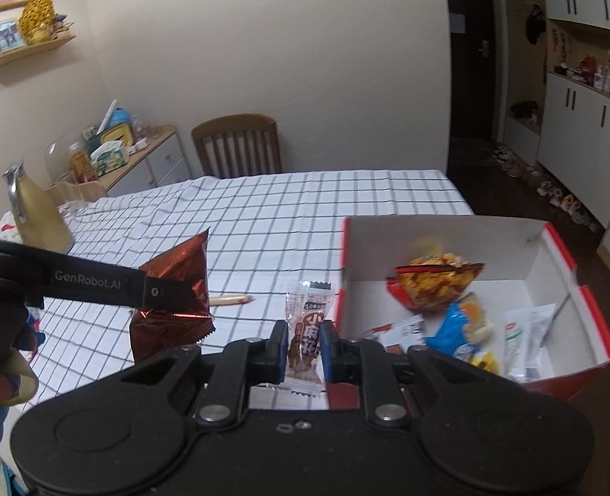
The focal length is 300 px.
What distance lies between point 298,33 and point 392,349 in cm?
116.9

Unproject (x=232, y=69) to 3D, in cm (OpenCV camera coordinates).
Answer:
(-30.2, -74.7, 106.1)

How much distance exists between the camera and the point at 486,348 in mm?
284

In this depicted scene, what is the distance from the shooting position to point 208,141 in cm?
127.1

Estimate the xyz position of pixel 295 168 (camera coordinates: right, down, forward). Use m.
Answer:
(-0.042, -0.367, 1.337)

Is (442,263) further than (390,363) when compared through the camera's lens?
Yes

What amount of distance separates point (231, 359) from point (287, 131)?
1272 mm

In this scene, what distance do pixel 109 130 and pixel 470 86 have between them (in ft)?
9.367

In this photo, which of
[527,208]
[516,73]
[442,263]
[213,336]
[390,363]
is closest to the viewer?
[390,363]

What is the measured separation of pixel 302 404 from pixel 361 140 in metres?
1.172

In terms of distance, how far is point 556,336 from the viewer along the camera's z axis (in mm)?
243

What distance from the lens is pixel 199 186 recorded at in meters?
0.690

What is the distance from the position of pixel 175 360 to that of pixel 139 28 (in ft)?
4.848

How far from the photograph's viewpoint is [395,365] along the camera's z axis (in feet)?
0.270

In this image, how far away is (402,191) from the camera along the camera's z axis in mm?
564

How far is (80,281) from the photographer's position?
95 mm

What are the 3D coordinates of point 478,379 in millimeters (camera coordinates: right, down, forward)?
(48, 35, 66)

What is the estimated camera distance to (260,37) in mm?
970

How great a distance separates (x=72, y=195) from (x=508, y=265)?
1124 millimetres

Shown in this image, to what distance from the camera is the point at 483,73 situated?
2084 millimetres

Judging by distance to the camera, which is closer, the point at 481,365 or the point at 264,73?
the point at 481,365

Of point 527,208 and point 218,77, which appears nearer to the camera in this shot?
point 218,77

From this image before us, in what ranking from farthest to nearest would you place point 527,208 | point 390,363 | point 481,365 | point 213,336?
1. point 527,208
2. point 213,336
3. point 481,365
4. point 390,363
